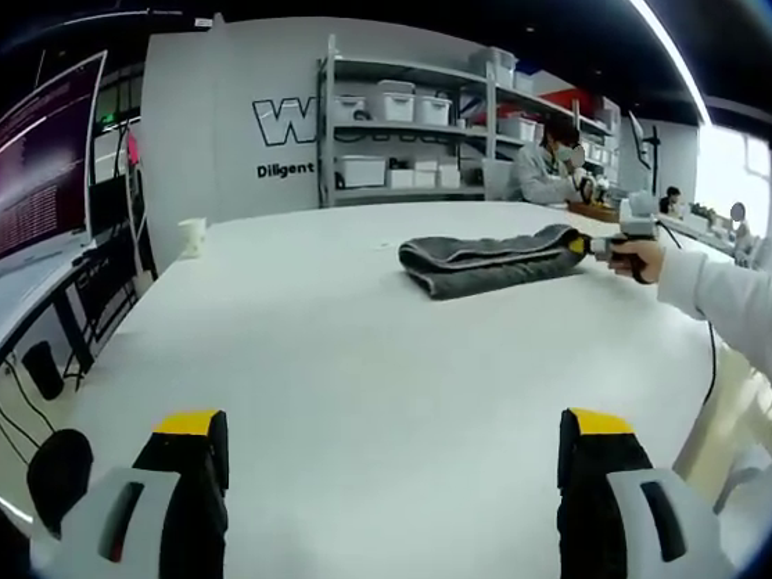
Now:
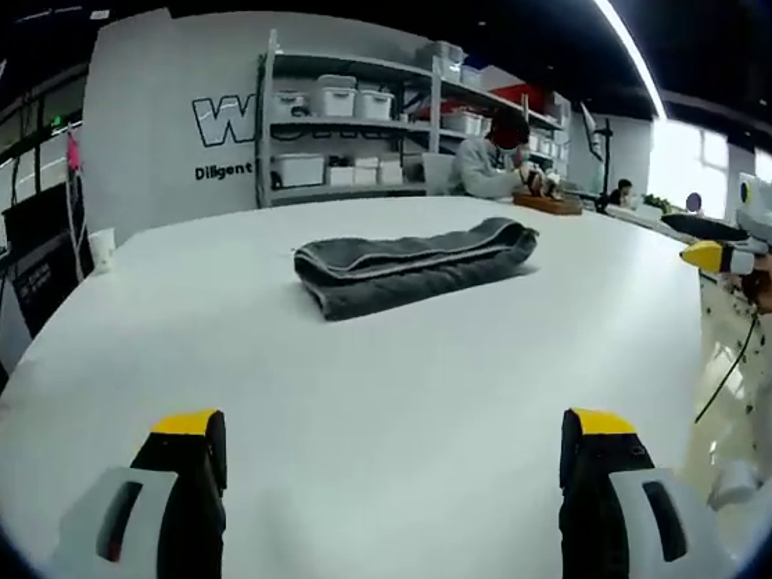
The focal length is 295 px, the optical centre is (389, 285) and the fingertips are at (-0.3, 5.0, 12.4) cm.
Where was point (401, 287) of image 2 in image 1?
[487, 277]
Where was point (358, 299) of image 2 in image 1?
[456, 285]
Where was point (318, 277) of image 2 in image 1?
[423, 266]
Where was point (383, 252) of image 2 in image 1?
[471, 249]
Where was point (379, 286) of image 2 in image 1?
[471, 275]
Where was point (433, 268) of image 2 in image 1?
[509, 264]
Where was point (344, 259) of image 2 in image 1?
[442, 253]
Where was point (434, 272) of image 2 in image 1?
[511, 267]
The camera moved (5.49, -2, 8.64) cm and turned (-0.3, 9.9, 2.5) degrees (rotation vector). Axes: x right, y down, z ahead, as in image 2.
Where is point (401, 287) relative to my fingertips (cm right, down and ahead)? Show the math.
In image 1: (487, 277)
Lens distortion: too large to triangulate
Depth ≈ 32.9 cm
Right of the camera = (x - centre x) * depth / focal length = (401 - 389) * 32.9 / 295 = 1.3 cm
Down from the camera = (y - centre y) * depth / focal length = (287 - 285) * 32.9 / 295 = 0.2 cm
From the fingertips = (right, down, depth) - fingertips = (1.3, 0.2, 32.9) - (-0.3, 5.0, 12.4) = (1.6, -4.8, 20.5) cm
Between the fingers? no
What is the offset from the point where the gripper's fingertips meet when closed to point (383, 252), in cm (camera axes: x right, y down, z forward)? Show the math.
In image 1: (471, 249)
Lens distortion: too large to triangulate
Depth ≈ 35.8 cm
Right of the camera = (x - centre x) * depth / focal length = (383 - 389) * 35.8 / 295 = -0.7 cm
Down from the camera = (y - centre y) * depth / focal length = (252 - 285) * 35.8 / 295 = -4.0 cm
From the fingertips = (right, down, depth) - fingertips = (-0.7, -4.0, 35.8) - (-0.3, 5.0, 12.4) = (-0.4, -9.0, 23.4) cm
Between the fingers? no
